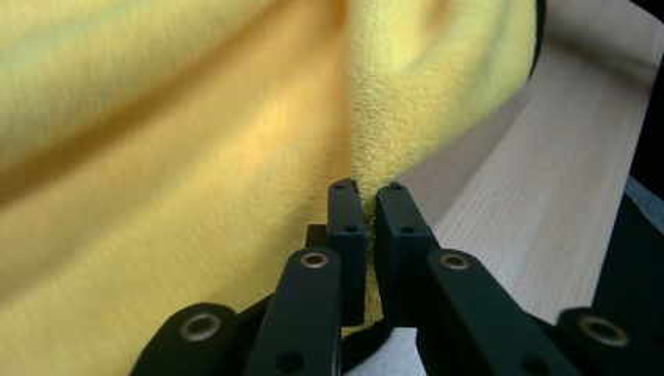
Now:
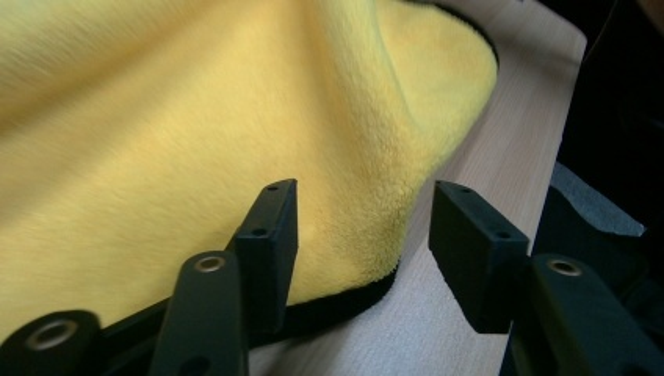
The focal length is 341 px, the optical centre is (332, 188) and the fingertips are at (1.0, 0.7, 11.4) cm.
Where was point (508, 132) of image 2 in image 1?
[576, 132]
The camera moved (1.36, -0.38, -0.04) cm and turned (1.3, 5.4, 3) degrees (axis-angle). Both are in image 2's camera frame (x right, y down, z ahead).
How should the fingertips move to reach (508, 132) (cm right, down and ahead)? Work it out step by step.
Same point in image 1: (576, 132)
Lens distortion: small
Corrected for the turn = (576, 132) rotated by (-1.3, -5.4, -3) degrees = (527, 132)
Disparity in x = 527 − 508 = 19 px
Pixels from centre = 527 − 332 = 195 px
Depth = (focal length × move right − pixels from centre × move ahead) ÷ disparity = (341 × 1.36 − 195 × (-0.04)) ÷ 19 = (463.76 − (-7.8)) ÷ 19 = 471.56 ÷ 19 = 24.8 cm
Right of the camera = (x − centre x) × depth ÷ focal length = (508 − 332) × 24.8 ÷ 341 = 12.8 cm
Down from the camera = (y − centre y) × depth ÷ focal length = (132 − 188) × 24.8 ÷ 341 = -4.1 cm
From the fingertips = (right, down, depth) − fingertips = (12.8, -4.1, 24.8) − (1.0, 0.7, 11.4) = (11.8, -4.8, 13.4) cm
Between the fingers? no
